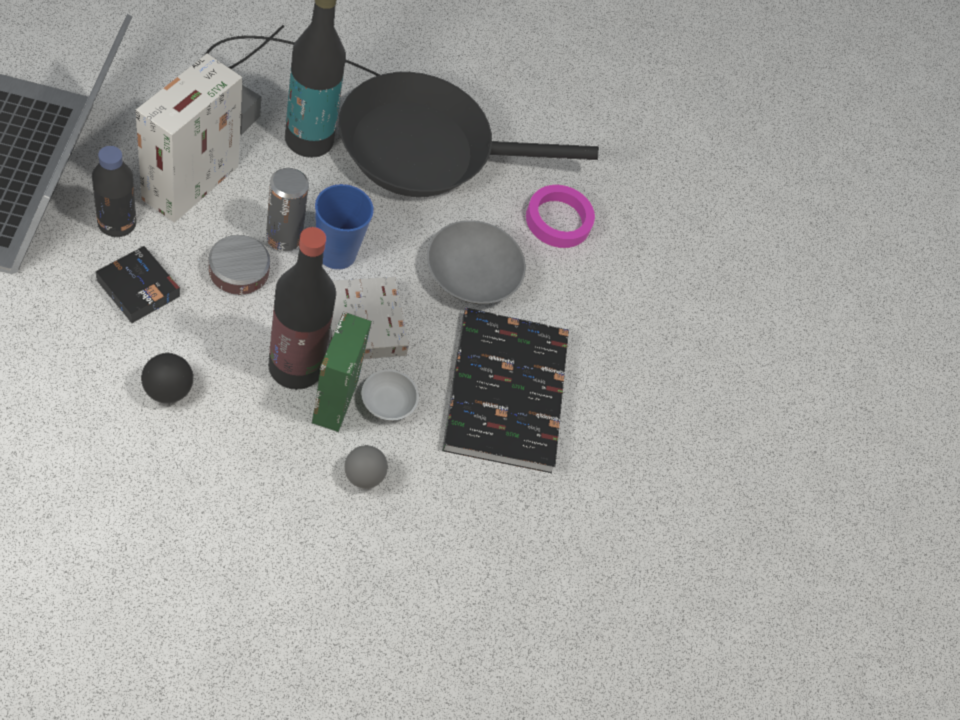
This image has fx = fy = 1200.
Measured from the camera, the surface at 439,152 is 6.2 feet away.
The additional distance from the camera to the surface at 510,153, beyond the surface at 534,610, is 1.1 feet.
In this image, the depth of the ball at 167,378 is roughly 5.1 feet.
As the crow flies, the can at 239,264 to the ball at 167,378 is 0.7 feet.
The range from the camera to the can at 239,264 is 5.5 feet.
From where the picture was taken, the surface at 244,139 is about 6.0 feet away.
